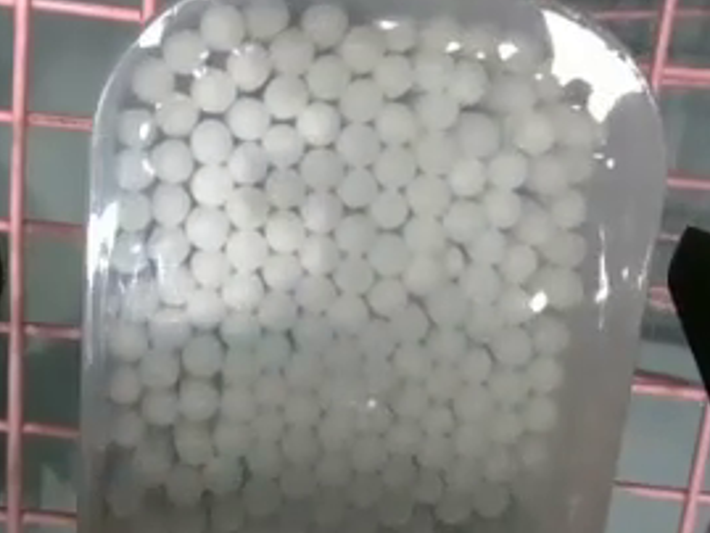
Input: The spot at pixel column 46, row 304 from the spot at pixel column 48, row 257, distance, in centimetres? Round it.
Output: 5 centimetres
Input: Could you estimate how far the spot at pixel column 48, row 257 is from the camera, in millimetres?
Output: 794 millimetres
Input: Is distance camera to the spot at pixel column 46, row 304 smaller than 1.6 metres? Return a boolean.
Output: True
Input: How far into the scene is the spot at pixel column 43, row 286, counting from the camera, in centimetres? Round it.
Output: 80 centimetres
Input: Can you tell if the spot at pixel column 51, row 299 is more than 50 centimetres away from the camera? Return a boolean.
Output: True
